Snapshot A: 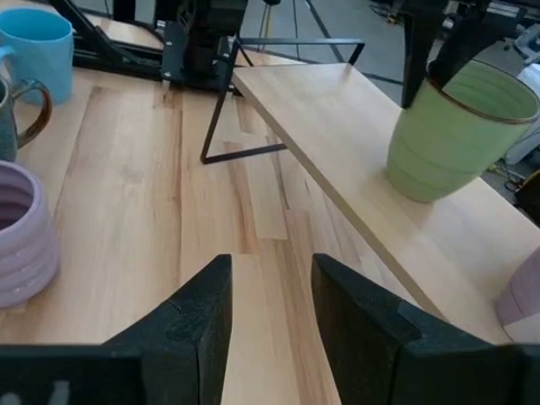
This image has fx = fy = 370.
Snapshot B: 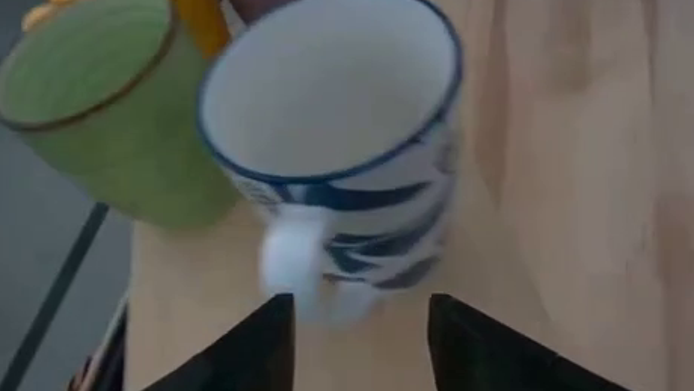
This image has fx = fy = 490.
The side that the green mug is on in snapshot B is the left.
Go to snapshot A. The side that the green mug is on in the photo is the right.
